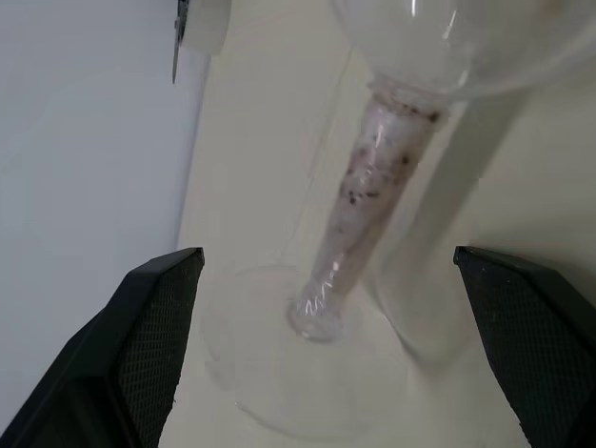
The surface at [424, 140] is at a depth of 9 centimetres.
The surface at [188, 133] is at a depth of 51 centimetres.
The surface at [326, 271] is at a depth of 11 centimetres.
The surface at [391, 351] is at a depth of 13 centimetres.
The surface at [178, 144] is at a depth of 51 centimetres.
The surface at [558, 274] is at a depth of 8 centimetres.
